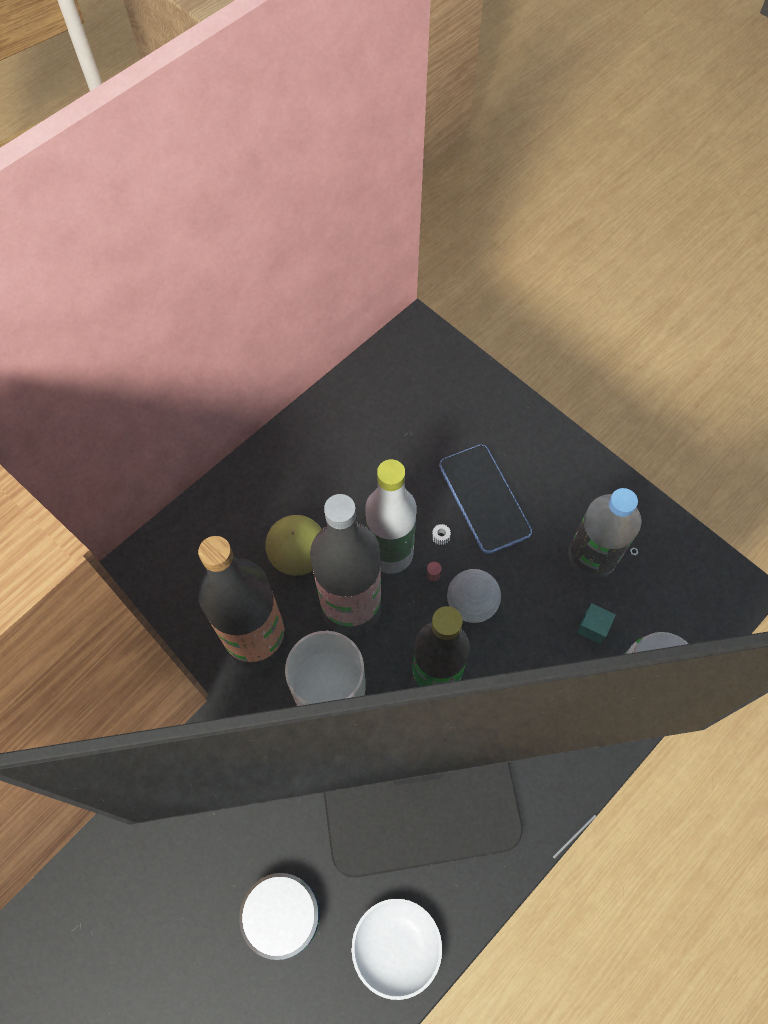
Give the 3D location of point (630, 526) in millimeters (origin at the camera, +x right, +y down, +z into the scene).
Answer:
(286, 17, 1017)

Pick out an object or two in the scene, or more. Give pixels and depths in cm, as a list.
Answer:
- bottle [392, 517]: 99.5 cm
- monitor [402, 751]: 74.6 cm

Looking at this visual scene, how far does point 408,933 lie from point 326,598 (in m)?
0.377

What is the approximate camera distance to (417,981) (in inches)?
36.71

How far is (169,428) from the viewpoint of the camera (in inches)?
42.58

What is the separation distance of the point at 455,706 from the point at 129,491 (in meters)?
0.645

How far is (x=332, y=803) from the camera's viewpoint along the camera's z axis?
39.76 inches

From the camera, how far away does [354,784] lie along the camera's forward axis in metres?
0.883

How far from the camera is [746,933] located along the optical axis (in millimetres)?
1531

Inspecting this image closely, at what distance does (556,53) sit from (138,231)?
206.1 cm

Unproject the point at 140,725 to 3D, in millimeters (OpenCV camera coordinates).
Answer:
(-263, 231, 946)

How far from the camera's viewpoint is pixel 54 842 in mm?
970

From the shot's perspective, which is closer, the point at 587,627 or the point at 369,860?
the point at 369,860

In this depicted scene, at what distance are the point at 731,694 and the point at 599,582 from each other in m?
0.390

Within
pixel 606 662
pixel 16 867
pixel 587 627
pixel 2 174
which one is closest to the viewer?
pixel 606 662

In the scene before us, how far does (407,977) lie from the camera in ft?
3.082

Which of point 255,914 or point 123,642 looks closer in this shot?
point 123,642

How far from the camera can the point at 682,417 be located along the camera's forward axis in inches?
77.39
